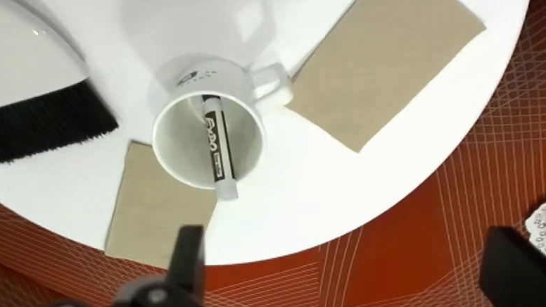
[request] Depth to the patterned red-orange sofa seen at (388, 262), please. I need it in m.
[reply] 1.063
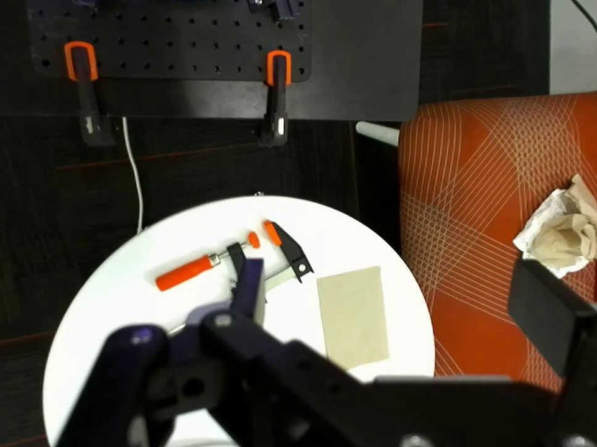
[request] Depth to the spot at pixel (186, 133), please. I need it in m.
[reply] 1.314
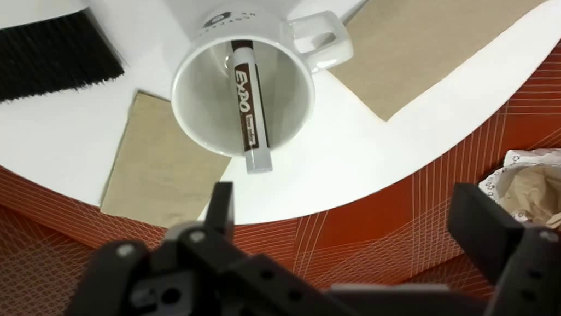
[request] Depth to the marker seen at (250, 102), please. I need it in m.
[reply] 0.286
